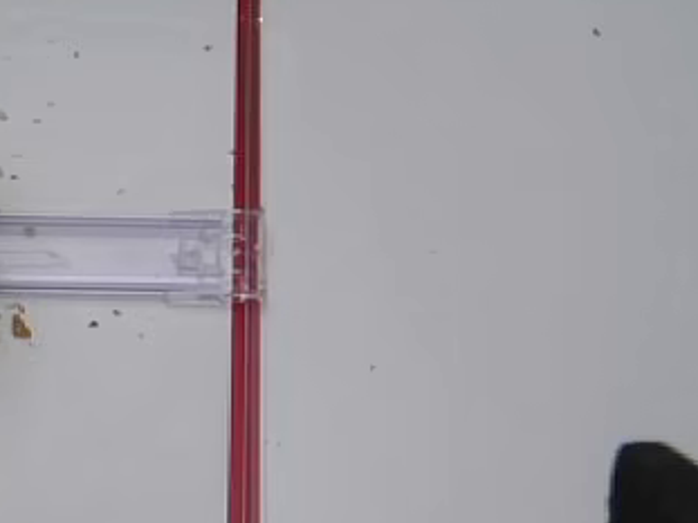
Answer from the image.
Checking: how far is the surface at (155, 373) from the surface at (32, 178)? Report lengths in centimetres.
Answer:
10.2 cm.
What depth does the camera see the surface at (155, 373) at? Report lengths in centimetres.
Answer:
37.7 cm.
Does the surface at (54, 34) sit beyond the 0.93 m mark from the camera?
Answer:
No.
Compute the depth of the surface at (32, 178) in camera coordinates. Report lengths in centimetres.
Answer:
42.0 cm.
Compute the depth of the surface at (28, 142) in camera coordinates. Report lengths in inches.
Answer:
16.9 in.
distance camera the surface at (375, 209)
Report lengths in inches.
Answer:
16.8 in.
